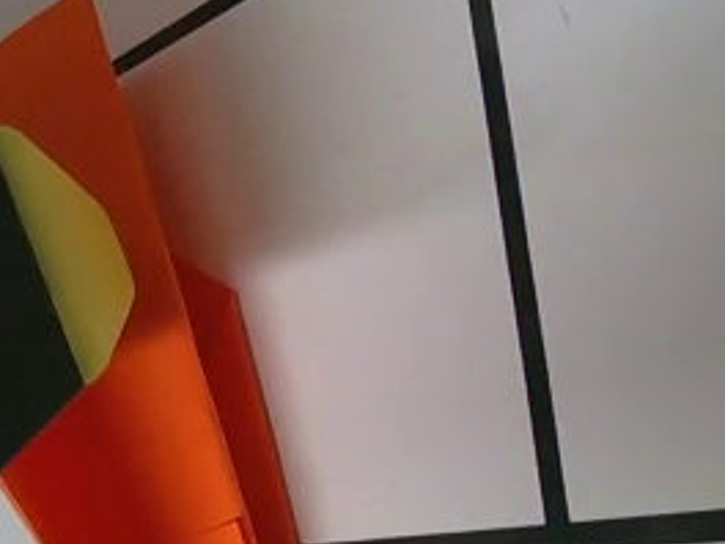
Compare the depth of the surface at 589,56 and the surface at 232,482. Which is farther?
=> surface at 232,482
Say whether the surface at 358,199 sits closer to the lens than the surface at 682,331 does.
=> No
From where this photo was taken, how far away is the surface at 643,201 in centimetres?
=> 14.1
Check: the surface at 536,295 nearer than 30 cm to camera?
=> Yes
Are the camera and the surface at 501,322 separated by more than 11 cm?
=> Yes
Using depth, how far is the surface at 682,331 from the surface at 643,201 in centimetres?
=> 1.8
